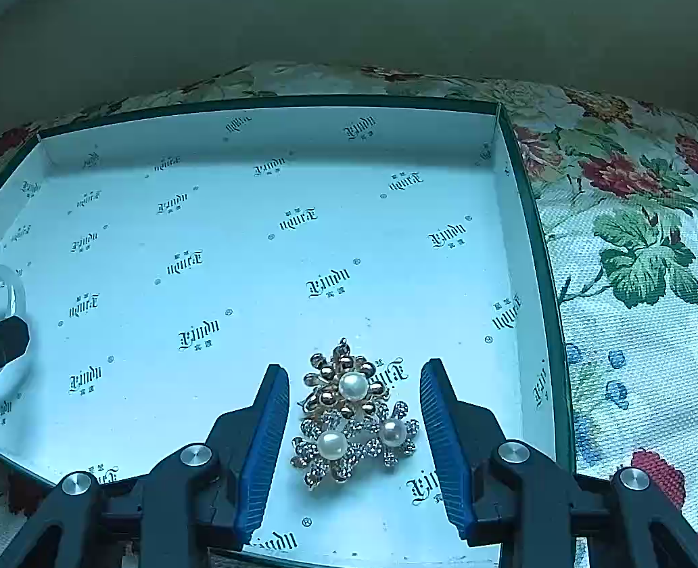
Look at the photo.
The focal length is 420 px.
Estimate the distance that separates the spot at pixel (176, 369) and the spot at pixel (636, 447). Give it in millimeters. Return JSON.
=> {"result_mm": 185}
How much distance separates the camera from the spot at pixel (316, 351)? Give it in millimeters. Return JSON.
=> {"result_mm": 157}
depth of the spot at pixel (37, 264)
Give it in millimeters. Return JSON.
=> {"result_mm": 199}
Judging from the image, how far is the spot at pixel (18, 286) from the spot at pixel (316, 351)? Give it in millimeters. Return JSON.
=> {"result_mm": 157}
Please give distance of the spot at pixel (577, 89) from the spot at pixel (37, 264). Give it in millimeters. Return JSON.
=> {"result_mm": 452}
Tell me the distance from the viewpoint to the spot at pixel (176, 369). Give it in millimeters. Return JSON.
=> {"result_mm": 156}
